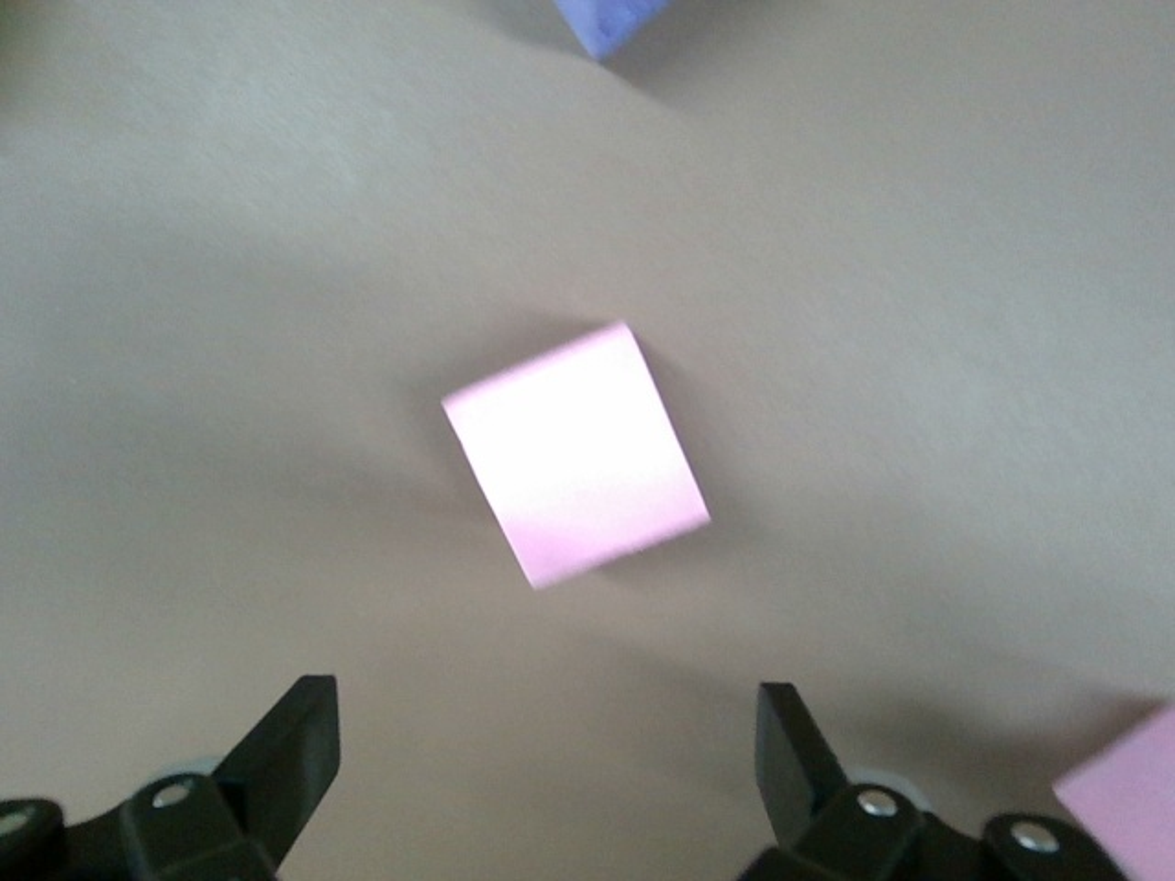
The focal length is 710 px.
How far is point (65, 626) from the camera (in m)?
0.28
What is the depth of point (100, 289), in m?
0.26
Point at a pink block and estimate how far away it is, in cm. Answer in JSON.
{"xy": [570, 441], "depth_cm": 20.5}
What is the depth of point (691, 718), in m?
0.29
